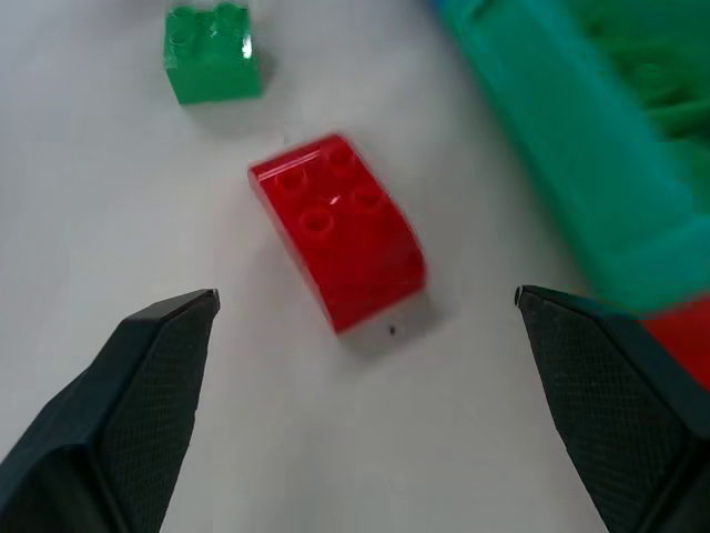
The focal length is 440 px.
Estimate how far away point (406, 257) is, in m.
0.130
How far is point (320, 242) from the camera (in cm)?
12.6
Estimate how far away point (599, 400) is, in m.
0.071
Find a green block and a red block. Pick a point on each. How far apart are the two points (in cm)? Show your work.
Green block: pixel (208, 52), depth ≈ 16.6 cm
Red block: pixel (351, 241), depth ≈ 12.7 cm
Gap in the image plane ≈ 9.2 cm
Depth gap = 16.6 - 12.7 = 3.9 cm
Total distance = sqrt(gap in the image plane^2 + depth gap^2) = sqrt(9.2^2 + 3.9^2) = 10.0 cm
